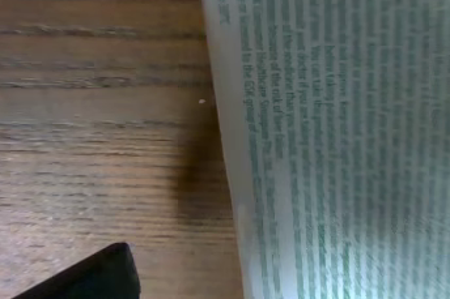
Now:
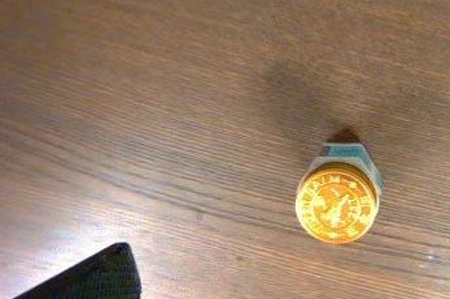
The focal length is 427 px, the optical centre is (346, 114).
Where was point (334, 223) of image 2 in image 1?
out of view
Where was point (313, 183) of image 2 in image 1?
out of view
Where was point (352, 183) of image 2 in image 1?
out of view
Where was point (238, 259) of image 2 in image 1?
out of view
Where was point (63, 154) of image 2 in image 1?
out of view
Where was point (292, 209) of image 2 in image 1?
out of view
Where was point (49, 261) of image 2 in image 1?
out of view
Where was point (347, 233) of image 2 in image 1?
out of view
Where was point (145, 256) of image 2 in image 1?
out of view
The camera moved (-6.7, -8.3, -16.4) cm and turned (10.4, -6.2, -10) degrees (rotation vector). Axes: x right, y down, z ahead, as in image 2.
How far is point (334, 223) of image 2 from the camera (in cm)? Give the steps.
Match in image 1: out of view, so can't triangulate
Depth by eye ≈ 20.8 cm
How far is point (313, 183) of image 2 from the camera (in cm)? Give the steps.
Match in image 1: out of view, so can't triangulate
Depth by eye ≈ 20.6 cm
